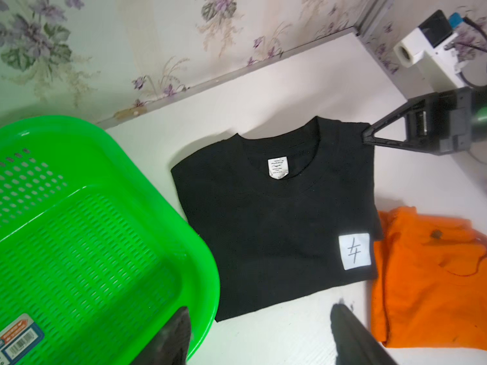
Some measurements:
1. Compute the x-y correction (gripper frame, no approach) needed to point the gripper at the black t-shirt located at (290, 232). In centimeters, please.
4.0cm right, then 11.3cm down
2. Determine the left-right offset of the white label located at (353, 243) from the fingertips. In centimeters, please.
14.3cm right
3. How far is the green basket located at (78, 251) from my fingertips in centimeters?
Around 28.7cm
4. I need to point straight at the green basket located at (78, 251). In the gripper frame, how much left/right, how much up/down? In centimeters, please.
22.8cm left, then 9.5cm down
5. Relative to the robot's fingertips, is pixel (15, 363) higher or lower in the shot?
Lower
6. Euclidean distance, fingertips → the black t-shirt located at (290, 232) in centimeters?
Around 23.9cm
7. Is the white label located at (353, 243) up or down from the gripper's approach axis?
Down
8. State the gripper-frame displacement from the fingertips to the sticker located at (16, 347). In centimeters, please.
26.4cm left, then 15.5cm down, then 7.4cm forward
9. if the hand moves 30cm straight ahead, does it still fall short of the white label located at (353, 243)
Nope
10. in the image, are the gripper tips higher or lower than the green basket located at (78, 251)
Lower
